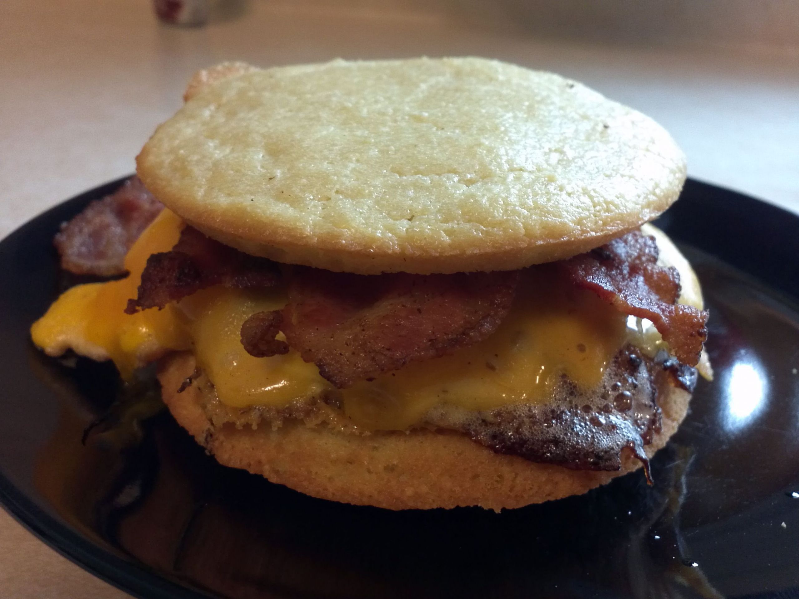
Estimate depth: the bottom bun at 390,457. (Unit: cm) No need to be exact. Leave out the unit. 18
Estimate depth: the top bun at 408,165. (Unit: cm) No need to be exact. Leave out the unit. 18
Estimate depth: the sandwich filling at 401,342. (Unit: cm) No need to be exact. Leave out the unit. 17
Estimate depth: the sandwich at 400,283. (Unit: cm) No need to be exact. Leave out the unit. 18
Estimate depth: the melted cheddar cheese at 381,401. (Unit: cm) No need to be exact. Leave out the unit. 18
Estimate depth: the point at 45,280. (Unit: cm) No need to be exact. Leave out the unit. 23
